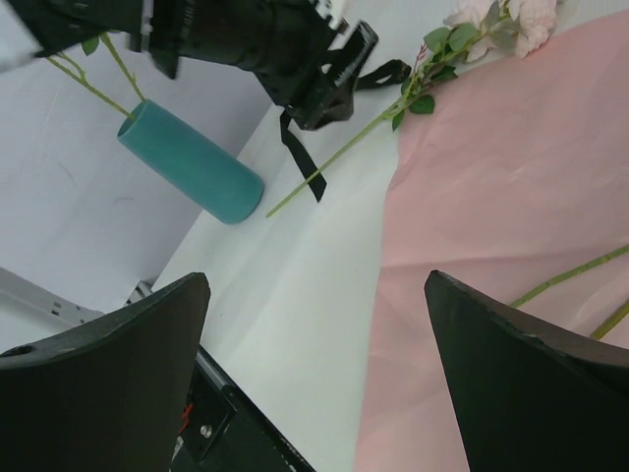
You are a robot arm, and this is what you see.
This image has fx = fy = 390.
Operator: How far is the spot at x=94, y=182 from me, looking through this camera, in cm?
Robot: 65.4
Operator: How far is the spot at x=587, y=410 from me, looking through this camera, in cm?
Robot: 6.1
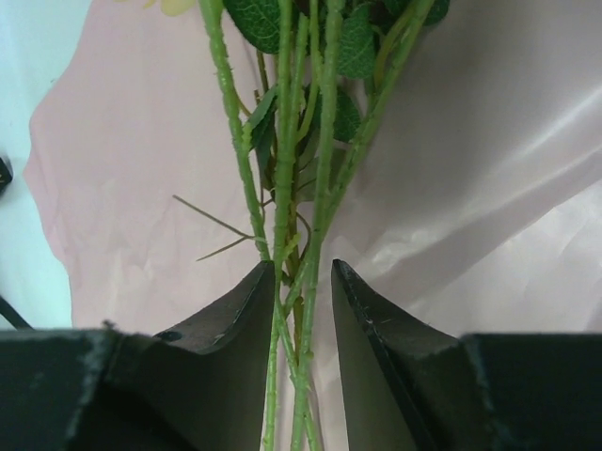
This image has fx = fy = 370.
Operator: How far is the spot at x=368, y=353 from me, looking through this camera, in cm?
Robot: 6.0
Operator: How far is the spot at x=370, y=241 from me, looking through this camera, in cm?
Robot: 17.0
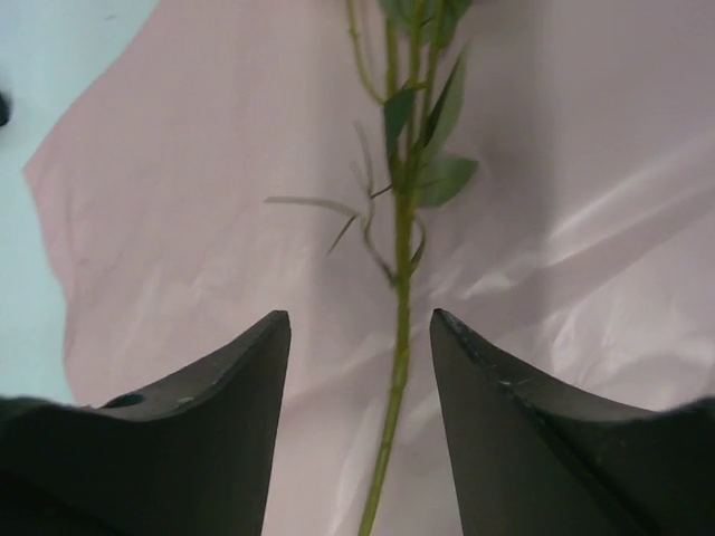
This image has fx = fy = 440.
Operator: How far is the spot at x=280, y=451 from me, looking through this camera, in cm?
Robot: 24.2
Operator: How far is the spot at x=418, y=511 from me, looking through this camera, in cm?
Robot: 20.7
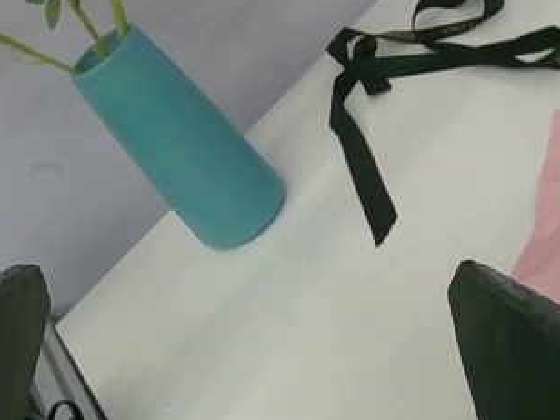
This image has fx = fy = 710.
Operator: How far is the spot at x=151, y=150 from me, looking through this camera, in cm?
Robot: 59.8
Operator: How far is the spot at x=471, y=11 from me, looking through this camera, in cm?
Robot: 71.7
